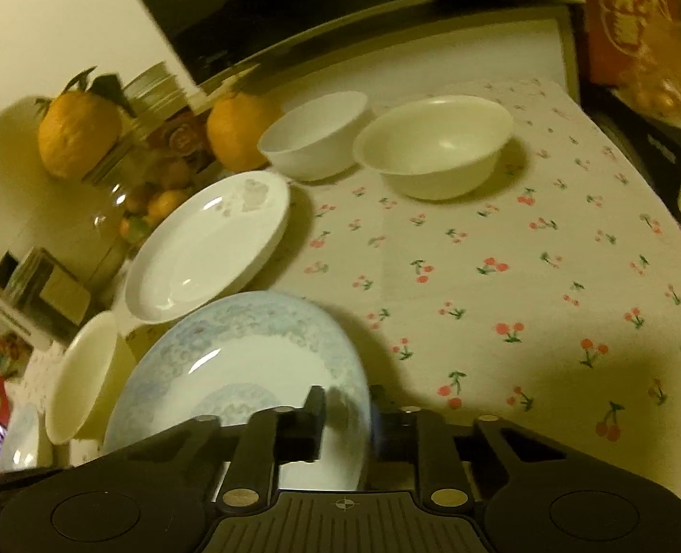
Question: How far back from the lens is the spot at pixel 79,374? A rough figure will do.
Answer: 24 cm

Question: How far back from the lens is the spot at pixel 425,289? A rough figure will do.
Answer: 20 cm

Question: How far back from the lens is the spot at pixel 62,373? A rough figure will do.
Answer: 24 cm

